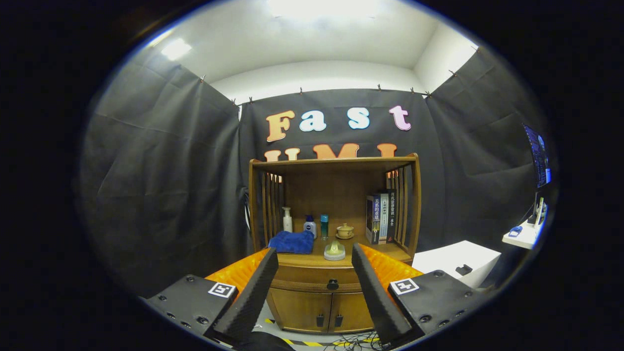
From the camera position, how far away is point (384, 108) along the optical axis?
4.491 feet

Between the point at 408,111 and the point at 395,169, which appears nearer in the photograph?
the point at 395,169

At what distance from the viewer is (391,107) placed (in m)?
1.364

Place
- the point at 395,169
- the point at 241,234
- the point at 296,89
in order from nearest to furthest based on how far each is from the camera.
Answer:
the point at 395,169 → the point at 241,234 → the point at 296,89

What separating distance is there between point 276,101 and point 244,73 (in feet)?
4.689

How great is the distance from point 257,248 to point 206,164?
88.4 cm

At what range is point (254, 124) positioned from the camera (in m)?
1.545

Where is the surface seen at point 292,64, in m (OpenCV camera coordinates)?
(-0.316, -1.991, 1.944)

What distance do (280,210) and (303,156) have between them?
2.281 feet

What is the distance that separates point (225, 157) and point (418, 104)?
6.740ft

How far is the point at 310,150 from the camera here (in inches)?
54.18

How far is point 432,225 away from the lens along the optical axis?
1115 millimetres

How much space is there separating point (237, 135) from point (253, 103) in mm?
500

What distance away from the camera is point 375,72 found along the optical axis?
5.432ft

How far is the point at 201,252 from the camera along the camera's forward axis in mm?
763

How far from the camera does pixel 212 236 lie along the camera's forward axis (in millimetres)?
931

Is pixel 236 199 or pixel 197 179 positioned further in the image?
pixel 236 199

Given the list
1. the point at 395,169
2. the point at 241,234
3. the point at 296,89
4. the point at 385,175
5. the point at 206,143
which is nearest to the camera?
the point at 395,169

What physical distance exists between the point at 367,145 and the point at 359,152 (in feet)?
0.365

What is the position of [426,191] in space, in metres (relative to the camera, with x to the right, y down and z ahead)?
(1.015, 0.150, 1.177)

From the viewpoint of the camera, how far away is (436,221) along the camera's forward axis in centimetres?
111.3

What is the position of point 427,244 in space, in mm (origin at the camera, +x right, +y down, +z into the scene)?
(1075, 721, 1089)

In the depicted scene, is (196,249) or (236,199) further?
(236,199)
